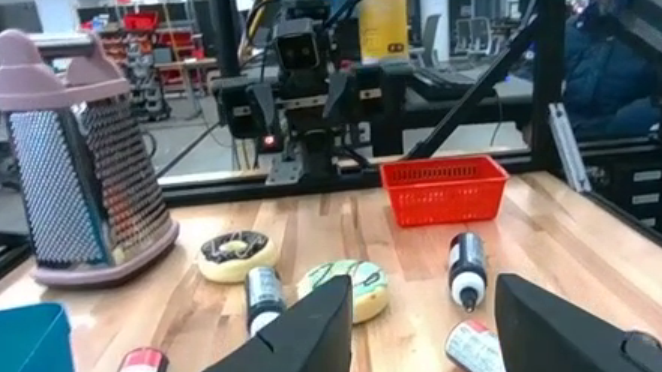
camera depth of the spot at pixel 162,17: 4543 mm
range to the green donut at pixel 368,293: 411 mm
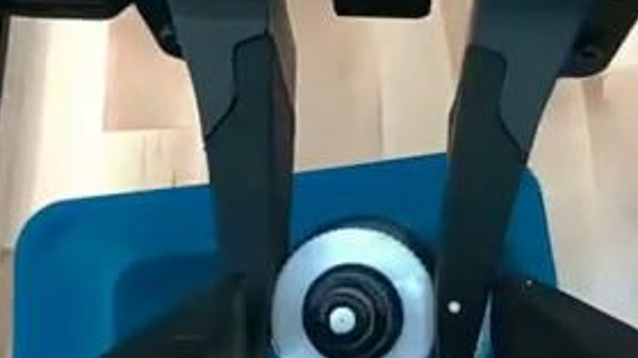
camera depth of the spot at pixel 76,293: 301 mm
range to the white ribbed bottle cap at pixel 342,318: 114 mm
